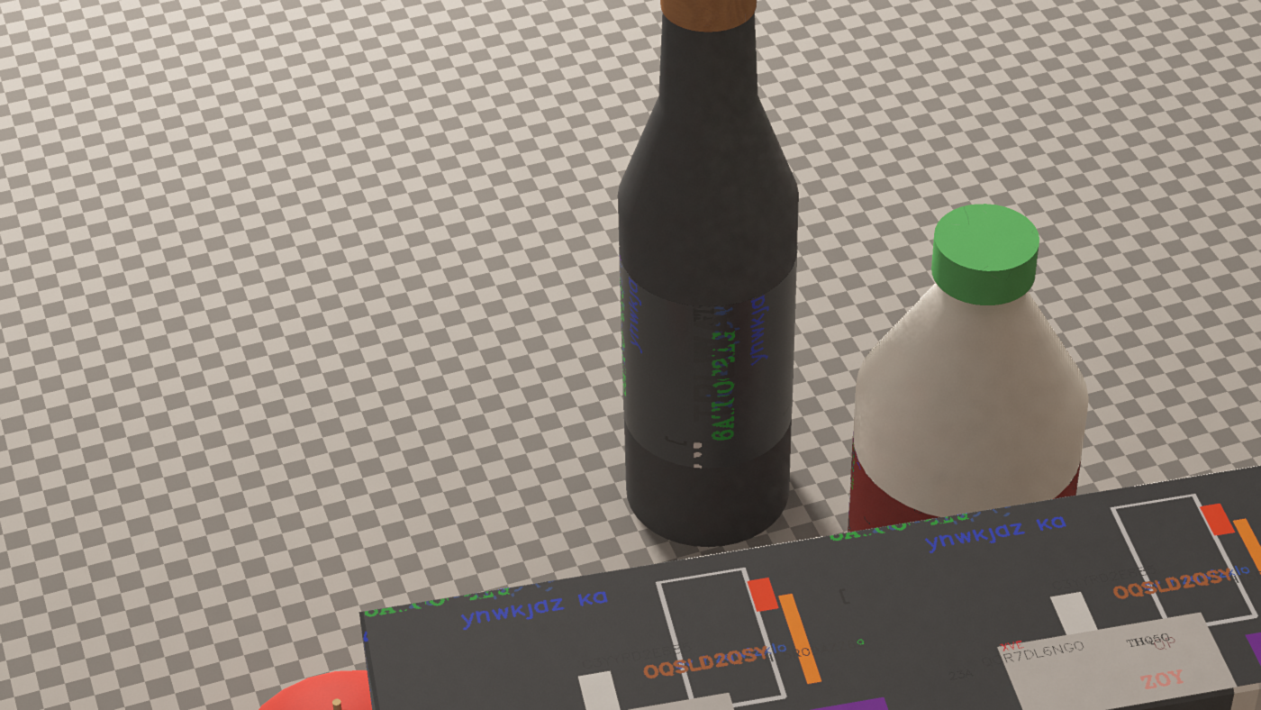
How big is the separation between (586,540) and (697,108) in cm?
19.0

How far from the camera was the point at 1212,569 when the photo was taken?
49.5 centimetres

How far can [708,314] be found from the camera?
85.2cm

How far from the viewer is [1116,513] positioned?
0.506m

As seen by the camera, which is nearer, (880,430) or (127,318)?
(880,430)

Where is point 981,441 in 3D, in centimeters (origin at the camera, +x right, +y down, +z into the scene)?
(10.2, 2.5, 75.3)

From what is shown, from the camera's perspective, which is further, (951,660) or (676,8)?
(676,8)

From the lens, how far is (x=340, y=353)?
100.7 cm

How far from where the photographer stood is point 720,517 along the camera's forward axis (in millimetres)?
917

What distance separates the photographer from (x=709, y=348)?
86.2 cm

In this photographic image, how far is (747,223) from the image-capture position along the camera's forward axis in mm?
832

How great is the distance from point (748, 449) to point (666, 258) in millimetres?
91

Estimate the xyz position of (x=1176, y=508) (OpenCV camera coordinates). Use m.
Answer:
(0.107, 0.030, 0.507)

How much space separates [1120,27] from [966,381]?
0.452 m

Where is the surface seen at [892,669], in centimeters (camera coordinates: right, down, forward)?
(4.8, 5.8, 47.8)

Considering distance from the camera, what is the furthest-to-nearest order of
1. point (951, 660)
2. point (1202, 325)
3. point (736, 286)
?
point (1202, 325) > point (736, 286) > point (951, 660)

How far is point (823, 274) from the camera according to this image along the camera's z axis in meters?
1.036

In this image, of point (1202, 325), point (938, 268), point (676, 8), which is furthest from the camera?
point (1202, 325)

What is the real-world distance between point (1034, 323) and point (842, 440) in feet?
0.721

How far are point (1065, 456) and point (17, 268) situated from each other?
0.475 meters

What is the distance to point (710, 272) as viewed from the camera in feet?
2.753

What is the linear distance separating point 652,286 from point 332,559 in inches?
6.53

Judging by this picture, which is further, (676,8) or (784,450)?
(784,450)
